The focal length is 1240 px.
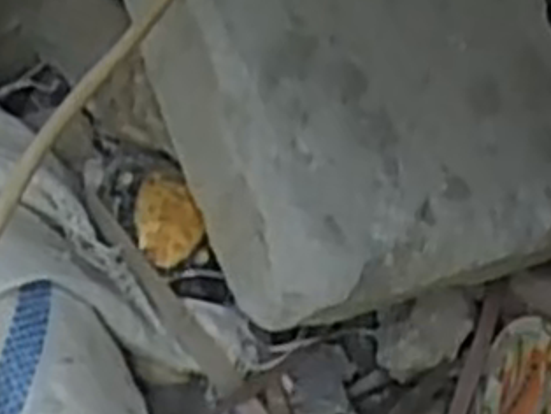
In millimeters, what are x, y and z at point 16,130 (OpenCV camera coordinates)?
(-121, -36, 581)

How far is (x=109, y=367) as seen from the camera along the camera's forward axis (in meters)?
0.542

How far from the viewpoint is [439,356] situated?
0.621 metres

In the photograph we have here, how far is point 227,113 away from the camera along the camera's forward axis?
0.531 m

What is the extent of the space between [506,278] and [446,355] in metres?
0.050

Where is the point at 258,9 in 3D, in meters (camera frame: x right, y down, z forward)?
(-0.007, -0.087, 0.545)

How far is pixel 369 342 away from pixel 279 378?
6.6 cm

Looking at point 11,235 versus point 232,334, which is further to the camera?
point 232,334

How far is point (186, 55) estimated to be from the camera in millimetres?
546

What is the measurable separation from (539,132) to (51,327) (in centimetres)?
25.0

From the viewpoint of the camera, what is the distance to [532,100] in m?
0.601

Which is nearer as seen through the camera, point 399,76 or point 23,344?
point 23,344

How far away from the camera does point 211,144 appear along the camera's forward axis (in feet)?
1.797

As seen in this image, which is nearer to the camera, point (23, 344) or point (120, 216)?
point (23, 344)

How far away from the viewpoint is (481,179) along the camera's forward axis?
0.575m

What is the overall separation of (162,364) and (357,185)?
13.0 cm

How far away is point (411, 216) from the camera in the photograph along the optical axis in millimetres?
548

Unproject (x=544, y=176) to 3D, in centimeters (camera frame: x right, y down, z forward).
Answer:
(12.9, -1.5, 59.0)

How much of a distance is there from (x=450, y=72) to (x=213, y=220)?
0.133 meters

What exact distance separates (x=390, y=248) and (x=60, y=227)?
150mm

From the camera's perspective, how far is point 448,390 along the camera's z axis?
0.638 meters
